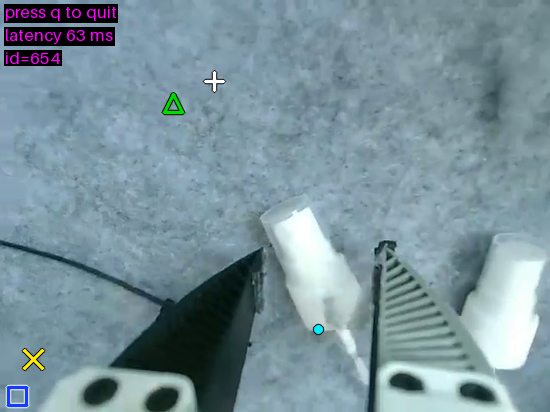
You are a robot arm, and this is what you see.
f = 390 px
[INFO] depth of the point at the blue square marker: 160 mm
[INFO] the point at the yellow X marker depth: 154 mm
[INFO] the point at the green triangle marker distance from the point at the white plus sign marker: 15 mm
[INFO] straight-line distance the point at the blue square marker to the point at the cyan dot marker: 130 mm
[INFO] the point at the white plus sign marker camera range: 122 mm
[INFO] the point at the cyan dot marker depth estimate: 130 mm
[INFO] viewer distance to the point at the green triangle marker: 124 mm
